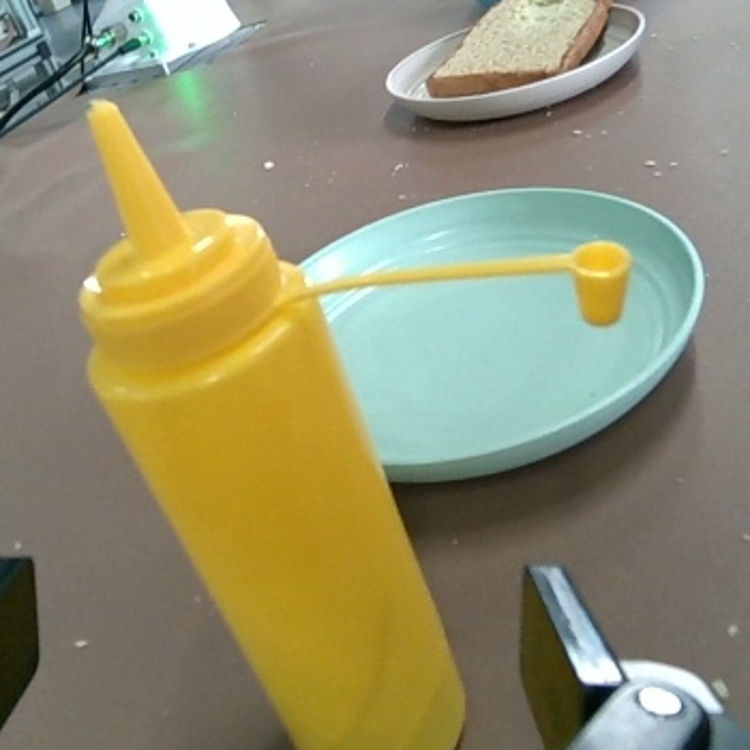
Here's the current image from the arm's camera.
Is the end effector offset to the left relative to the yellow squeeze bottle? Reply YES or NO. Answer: NO
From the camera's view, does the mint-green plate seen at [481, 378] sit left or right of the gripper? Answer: right
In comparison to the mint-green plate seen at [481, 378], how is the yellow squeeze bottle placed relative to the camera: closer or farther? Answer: closer
